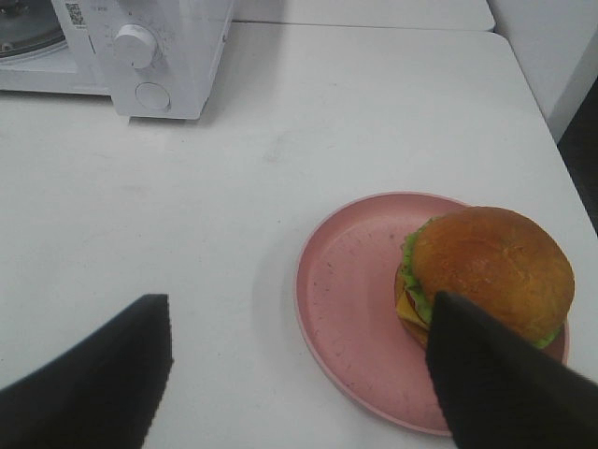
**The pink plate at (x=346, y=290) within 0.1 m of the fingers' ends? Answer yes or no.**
No.

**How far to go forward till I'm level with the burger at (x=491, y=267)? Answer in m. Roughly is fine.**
Around 0.16 m.

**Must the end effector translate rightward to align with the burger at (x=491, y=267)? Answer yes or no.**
Yes.

